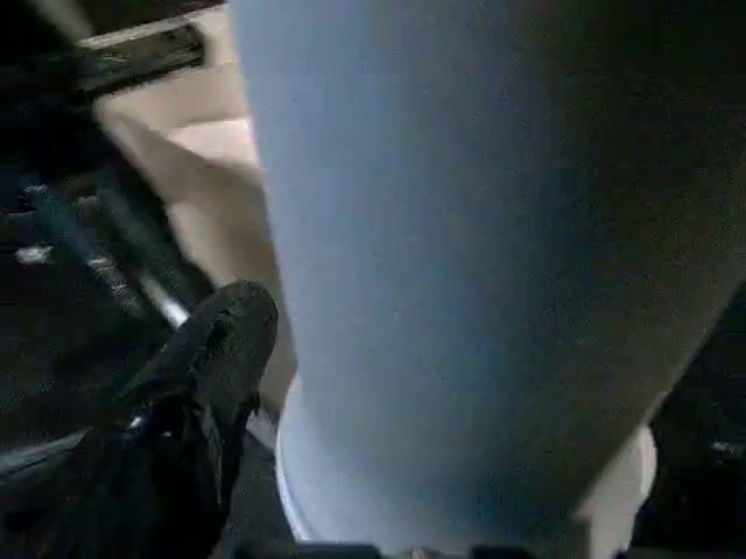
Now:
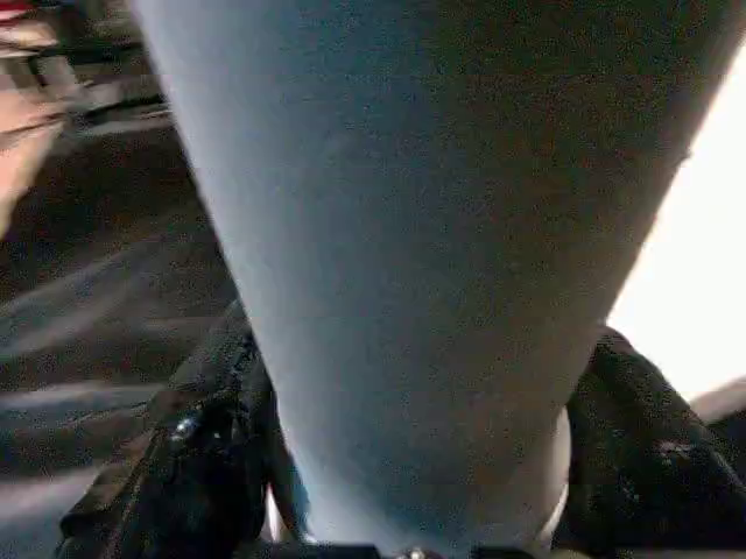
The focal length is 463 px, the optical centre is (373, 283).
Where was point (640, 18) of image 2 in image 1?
on the gripper
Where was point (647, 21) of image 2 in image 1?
on the gripper
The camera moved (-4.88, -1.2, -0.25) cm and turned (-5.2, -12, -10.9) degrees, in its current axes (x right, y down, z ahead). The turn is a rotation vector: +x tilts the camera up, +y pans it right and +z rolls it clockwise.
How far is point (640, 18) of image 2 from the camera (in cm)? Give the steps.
Match in image 1: it moves with the camera, so can't triangulate
Depth by eye ≈ 3.4 cm
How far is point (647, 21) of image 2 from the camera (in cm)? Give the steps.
Match in image 1: it moves with the camera, so can't triangulate
Depth by eye ≈ 3.5 cm
